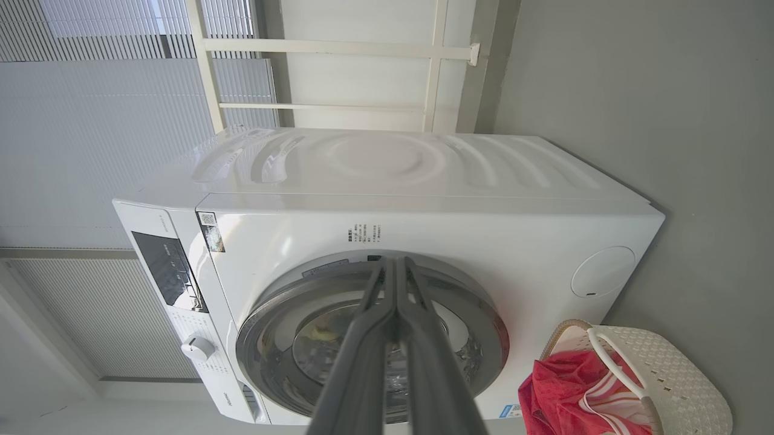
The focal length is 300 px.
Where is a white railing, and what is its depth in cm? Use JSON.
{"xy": [433, 52], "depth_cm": 95.7}
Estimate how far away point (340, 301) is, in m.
0.43
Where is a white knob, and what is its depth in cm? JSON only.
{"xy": [197, 348], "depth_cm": 52.1}
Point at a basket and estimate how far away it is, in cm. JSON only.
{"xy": [684, 402], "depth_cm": 33.1}
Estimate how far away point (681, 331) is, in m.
0.40
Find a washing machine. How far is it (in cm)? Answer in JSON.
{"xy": [264, 221], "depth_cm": 39.3}
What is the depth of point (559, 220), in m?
0.40
